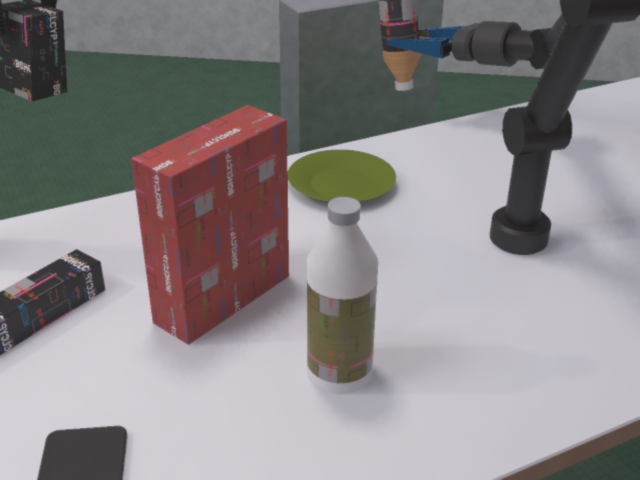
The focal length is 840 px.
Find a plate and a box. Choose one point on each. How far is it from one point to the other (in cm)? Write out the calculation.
Plate: at (341, 175), depth ≈ 122.2 cm
Box: at (214, 220), depth ≈ 86.9 cm
Gap across the image ≈ 15.9 cm
Depth gap = 122.2 - 86.9 = 35.3 cm
Distance = √(gap across the image² + depth gap²) = √(15.9² + 35.3²) = 38.7 cm
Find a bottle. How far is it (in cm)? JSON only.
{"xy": [395, 29], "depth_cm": 136.0}
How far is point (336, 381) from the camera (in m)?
0.841
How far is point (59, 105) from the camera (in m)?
3.585
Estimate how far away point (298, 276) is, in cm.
101.9
